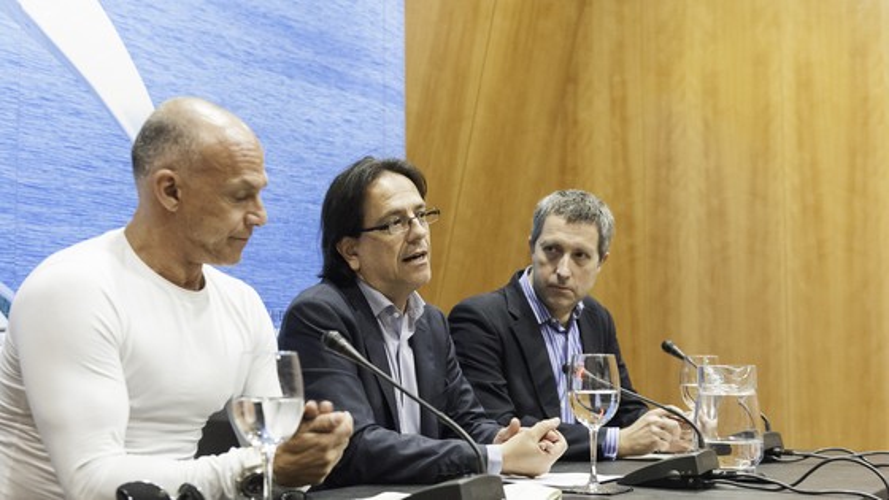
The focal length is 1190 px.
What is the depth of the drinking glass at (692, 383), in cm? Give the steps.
Opposite edges: (717, 355), (690, 413)
Physical size across the line of sight ≈ 16.3 cm
Size in pixels = √((717 − 690)² + (413 − 355)²) = 64 px
Distance from the camera = focal length × physical size ÷ size in pixels = 1190 × 16.3 ÷ 64 = 303.1 cm
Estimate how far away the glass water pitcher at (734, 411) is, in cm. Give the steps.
Opposite edges: (729, 364), (729, 471)
Physical size across the line of sight ≈ 22.7 cm
Size in pixels = 471 − 364 = 107 px
Distance from the camera = focal length × physical size ÷ size in pixels = 1190 × 22.7 ÷ 107 = 252.5 cm
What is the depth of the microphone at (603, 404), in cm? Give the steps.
Opposite edges: (577, 356), (716, 467)
Physical size across the line of sight ≈ 35.0 cm
Size in pixels = √((716 − 577)² + (467 − 356)²) = 178 px
Distance from the camera = focal length × physical size ÷ size in pixels = 1190 × 35.0 ÷ 178 = 234.0 cm
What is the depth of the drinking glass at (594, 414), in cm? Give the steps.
Opposite edges: (598, 353), (598, 495)
Physical size across the line of sight ≈ 27.1 cm
Size in pixels = 495 − 353 = 142 px
Distance from the camera = focal length × physical size ÷ size in pixels = 1190 × 27.1 ÷ 142 = 227.1 cm
